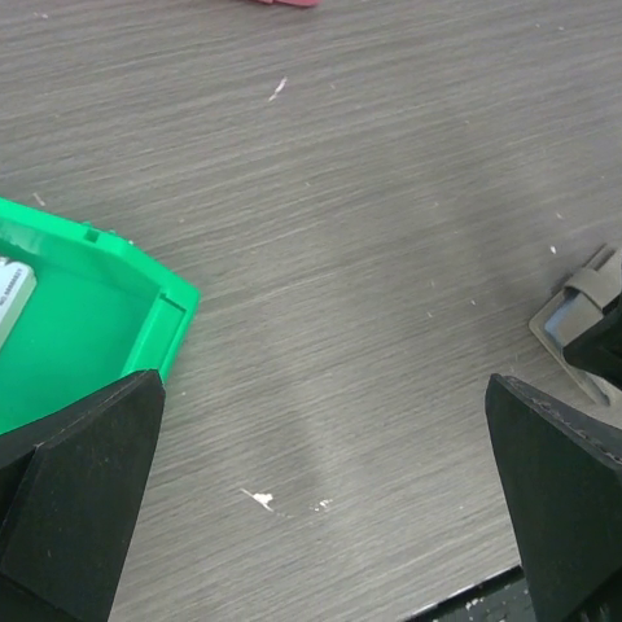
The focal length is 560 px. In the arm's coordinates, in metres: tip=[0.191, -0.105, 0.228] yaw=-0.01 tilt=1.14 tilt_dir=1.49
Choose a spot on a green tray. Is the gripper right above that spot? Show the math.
Green tray: at (105, 318)
Going straight down, the gripper lands at: (273, 430)
Offset right in the image ~ -0.110 m
Offset up in the image ~ 0.069 m
Image right, in the arm's axes = (cos(yaw), sin(yaw)) = (cos(-0.01), sin(-0.01)) = (1.000, -0.010)
Image up, in the arm's axes = (-sin(yaw), cos(yaw)) = (0.010, 1.000)
Move = offset right * image right + offset up * image up = -0.110 * (1.000, -0.010) + 0.069 * (0.010, 1.000) = (-0.109, 0.070) m
Goal = tip + move = (0.191, -0.105) + (-0.109, 0.070) = (0.082, -0.035) m
Length of the move = sqrt((-0.109)**2 + 0.070**2) = 0.130 m
Lined up (within 0.02 m)? 0.130 >= 0.02, so no
